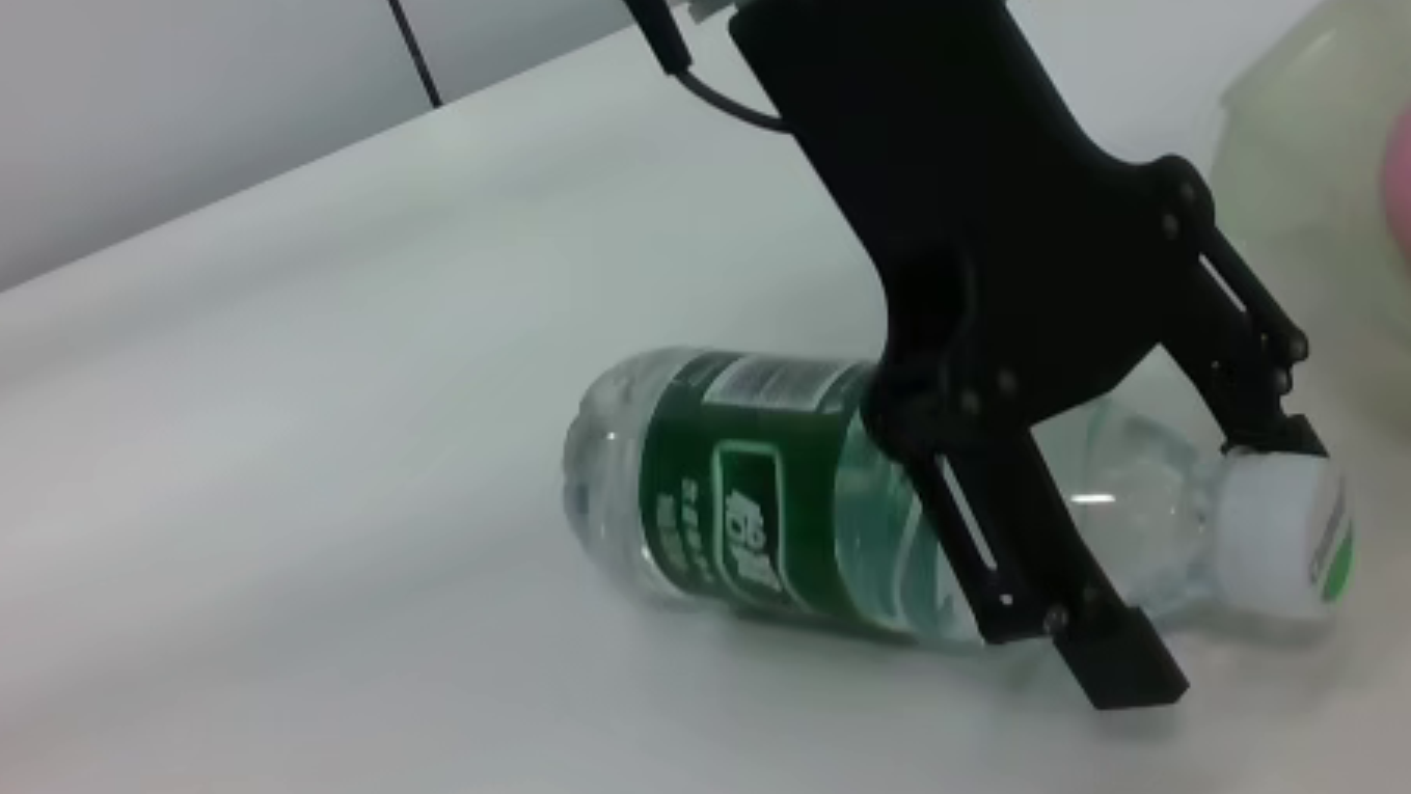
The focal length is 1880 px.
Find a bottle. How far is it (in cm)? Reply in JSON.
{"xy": [727, 481], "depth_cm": 41.1}
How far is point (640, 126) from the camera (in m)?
0.756
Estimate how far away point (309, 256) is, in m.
0.738
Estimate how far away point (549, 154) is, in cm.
76.1
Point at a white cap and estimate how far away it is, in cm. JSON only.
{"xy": [1281, 530], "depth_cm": 36.5}
